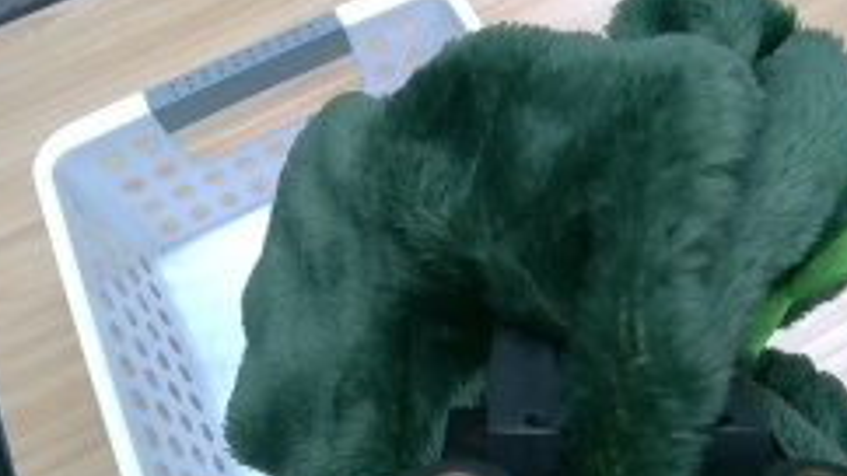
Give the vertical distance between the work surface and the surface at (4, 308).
0.0 cm
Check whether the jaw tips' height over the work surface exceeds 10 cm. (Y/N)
Y
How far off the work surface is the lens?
29.4 cm
